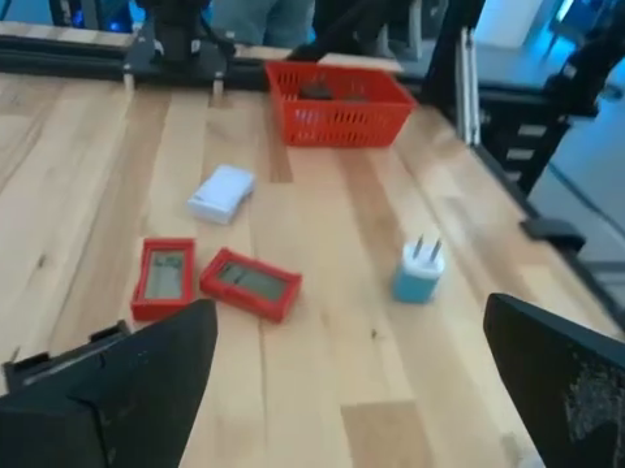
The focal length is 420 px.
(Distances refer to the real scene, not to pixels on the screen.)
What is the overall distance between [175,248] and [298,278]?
3.58 inches

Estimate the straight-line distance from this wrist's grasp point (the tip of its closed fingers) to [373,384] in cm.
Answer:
16.3

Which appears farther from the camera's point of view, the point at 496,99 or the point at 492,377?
the point at 496,99

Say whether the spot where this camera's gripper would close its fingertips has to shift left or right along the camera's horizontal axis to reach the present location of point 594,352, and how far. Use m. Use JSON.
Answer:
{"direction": "right", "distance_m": 0.038}

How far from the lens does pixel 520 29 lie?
12.118 feet

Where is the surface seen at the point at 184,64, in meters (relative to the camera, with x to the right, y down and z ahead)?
(-0.160, -0.213, 0.529)

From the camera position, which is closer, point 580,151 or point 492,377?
point 492,377

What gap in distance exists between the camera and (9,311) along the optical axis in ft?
0.84

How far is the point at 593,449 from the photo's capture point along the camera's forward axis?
71mm

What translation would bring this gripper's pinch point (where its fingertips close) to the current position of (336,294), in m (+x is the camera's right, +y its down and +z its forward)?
(0.006, 0.024, 0.196)

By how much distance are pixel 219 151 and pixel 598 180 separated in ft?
8.24

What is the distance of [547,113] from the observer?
24.92 inches

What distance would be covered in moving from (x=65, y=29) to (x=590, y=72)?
781 millimetres

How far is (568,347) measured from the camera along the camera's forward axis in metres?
0.08

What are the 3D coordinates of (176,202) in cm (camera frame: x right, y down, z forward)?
(-11.6, -2.7, 36.2)

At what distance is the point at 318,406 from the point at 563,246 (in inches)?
11.41

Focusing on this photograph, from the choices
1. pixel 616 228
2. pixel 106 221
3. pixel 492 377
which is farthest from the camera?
pixel 616 228

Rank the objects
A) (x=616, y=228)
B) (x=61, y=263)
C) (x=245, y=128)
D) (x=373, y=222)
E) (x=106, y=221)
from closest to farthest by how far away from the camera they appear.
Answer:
(x=61, y=263), (x=106, y=221), (x=373, y=222), (x=245, y=128), (x=616, y=228)

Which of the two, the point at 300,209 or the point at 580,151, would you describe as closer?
the point at 300,209

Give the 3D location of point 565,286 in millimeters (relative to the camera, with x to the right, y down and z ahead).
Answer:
(211, 44, 346)

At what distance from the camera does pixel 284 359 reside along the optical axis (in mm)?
259

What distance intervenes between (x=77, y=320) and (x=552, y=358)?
264 millimetres

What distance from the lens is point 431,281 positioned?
29.4 centimetres

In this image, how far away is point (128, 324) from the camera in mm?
263

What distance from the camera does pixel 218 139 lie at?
0.46 metres

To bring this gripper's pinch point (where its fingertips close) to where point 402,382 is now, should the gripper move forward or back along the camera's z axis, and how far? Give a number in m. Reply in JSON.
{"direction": "forward", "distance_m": 0.148}

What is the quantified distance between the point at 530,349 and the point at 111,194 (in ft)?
1.15
